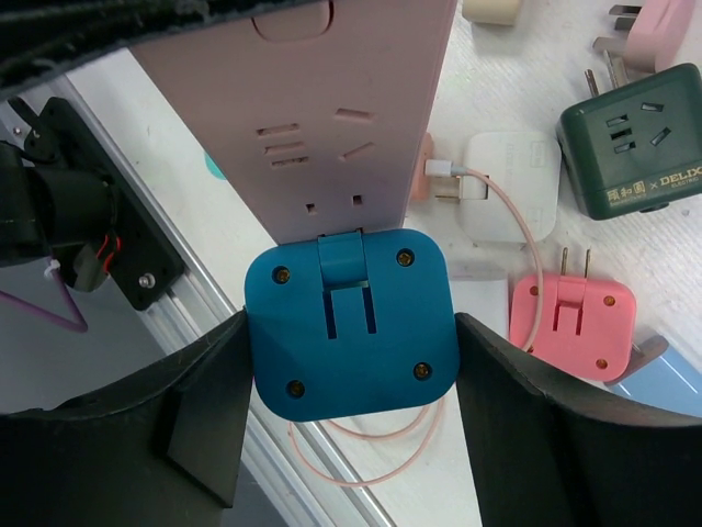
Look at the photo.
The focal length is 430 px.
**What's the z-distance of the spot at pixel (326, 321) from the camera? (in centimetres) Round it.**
around 13 centimetres

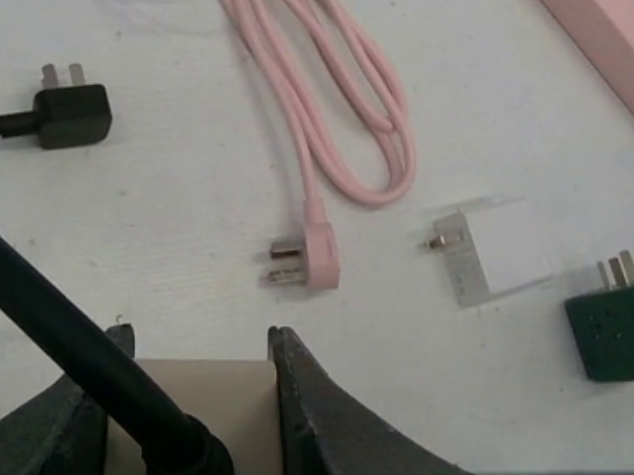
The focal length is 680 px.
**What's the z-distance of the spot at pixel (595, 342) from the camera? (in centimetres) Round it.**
around 45 centimetres

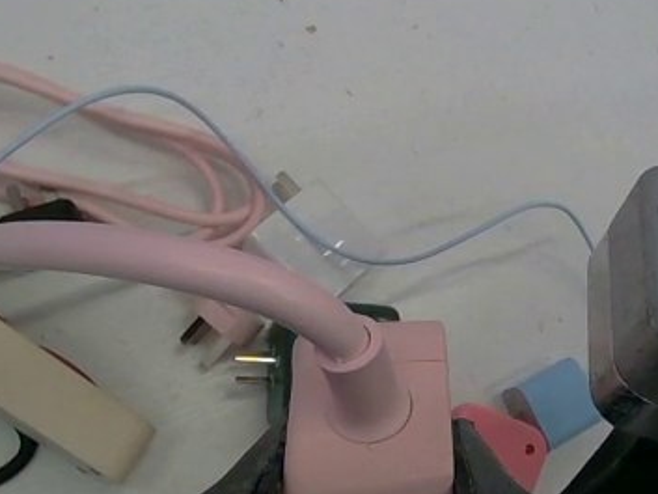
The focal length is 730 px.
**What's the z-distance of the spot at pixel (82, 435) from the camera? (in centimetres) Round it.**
around 31 centimetres

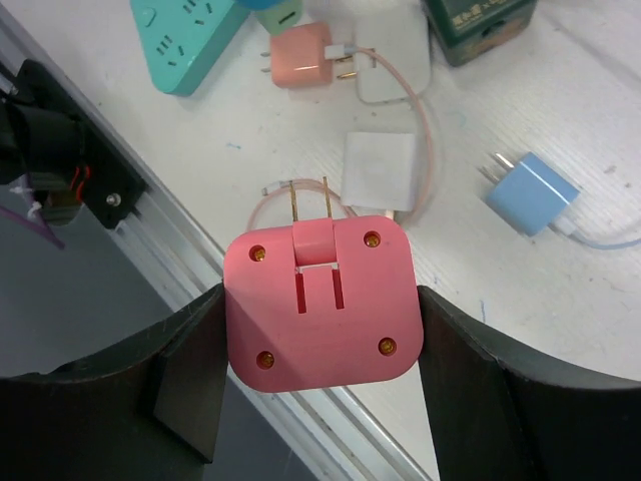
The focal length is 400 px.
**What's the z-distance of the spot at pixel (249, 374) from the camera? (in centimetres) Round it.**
around 12 centimetres

